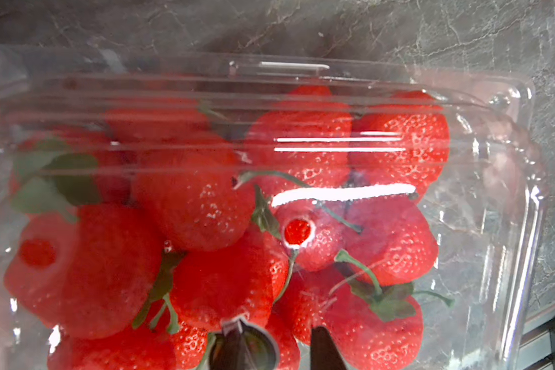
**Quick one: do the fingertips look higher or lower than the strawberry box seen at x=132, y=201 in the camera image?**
In the camera image, the fingertips appear lower than the strawberry box seen at x=132, y=201.

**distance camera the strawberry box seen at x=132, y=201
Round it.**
I'd estimate 0.11 m.

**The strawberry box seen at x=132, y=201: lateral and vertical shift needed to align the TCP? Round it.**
Roughly 0.05 m to the left and 0.02 m up.

